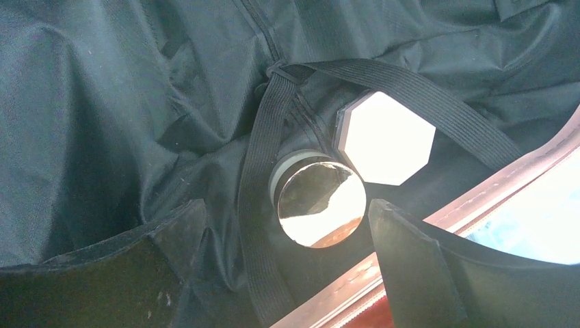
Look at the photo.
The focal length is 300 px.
Question: Can you confirm the jaws are lined up with the luggage at pixel x=158, y=89 to within 50 mm? Answer yes or no.
Answer: No

Question: how far ahead along the gripper direction is the luggage at pixel x=158, y=89
Answer: ~83 mm

